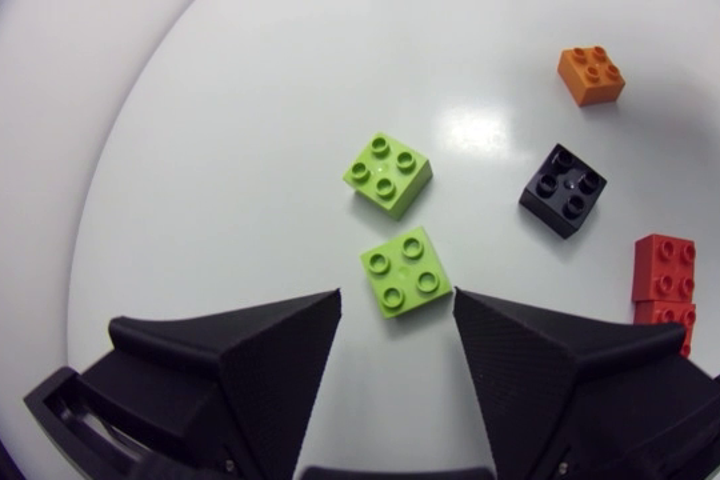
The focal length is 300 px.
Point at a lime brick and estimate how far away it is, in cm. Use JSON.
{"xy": [407, 271], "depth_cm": 12.8}
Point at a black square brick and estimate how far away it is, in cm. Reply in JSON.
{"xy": [566, 188], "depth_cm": 12.3}
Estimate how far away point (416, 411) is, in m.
0.127
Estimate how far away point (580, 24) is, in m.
0.164
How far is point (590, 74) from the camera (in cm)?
12.9
